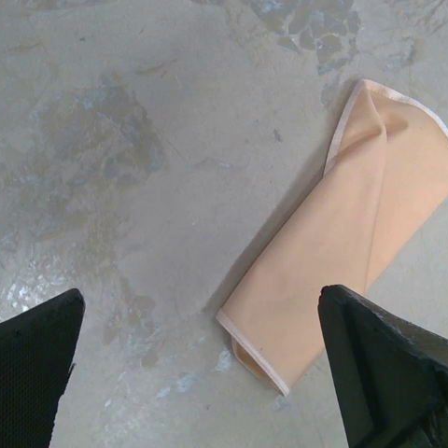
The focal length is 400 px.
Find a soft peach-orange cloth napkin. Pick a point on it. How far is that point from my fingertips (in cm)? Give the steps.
Where the fingertips would meet: at (207, 295), depth: about 14.8 cm
Soft peach-orange cloth napkin: at (396, 168), depth: about 33.5 cm
Forward = object depth - fingertip depth = 33.5 - 14.8 = 18.7 cm
Right of the fingertips: about 14.9 cm
Down from the fingertips: about -7.5 cm
Distance = sqrt(forward^2 + right^2 + down^2) = sqrt(18.7^2 + 14.9^2 + (-7.5)^2) = 25.1 cm
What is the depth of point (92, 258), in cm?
29.5
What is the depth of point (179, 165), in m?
0.312
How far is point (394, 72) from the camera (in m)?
0.372
